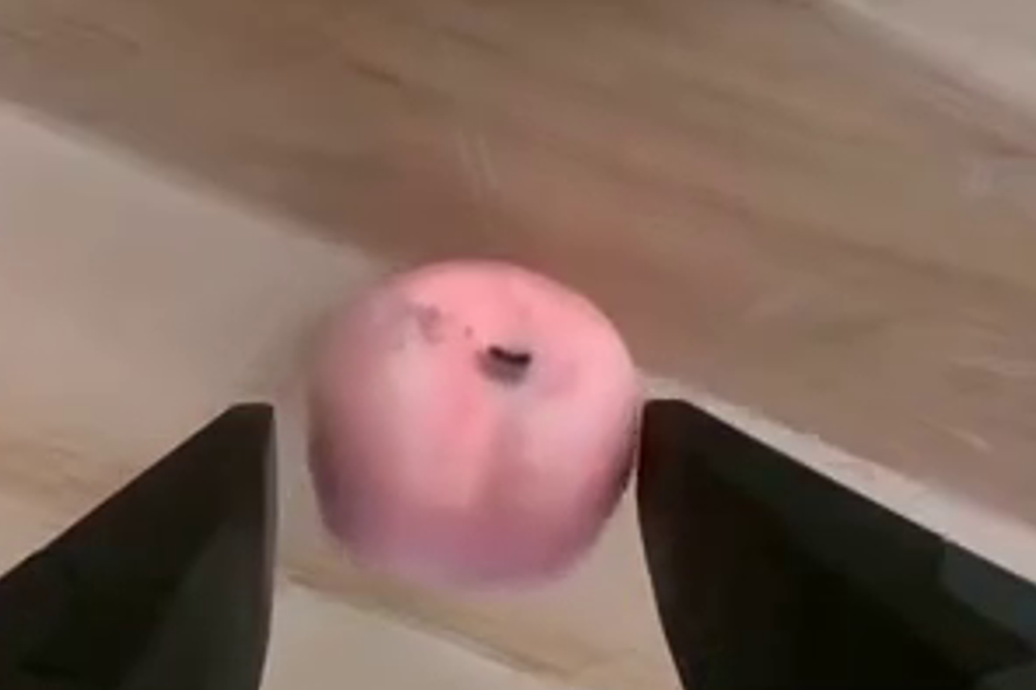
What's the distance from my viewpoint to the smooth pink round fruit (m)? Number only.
0.095

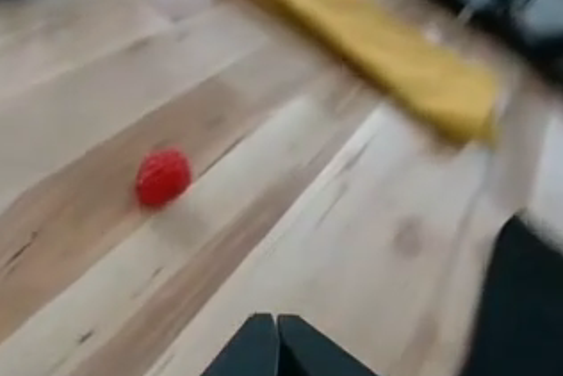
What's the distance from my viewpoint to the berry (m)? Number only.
0.256

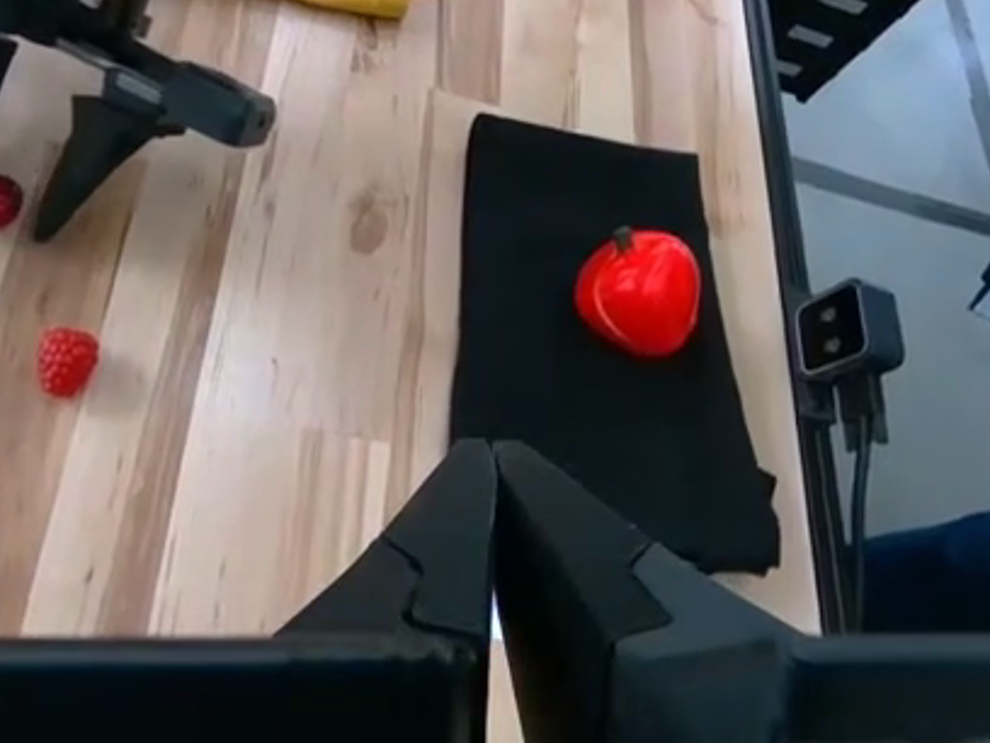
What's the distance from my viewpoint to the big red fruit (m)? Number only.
0.371

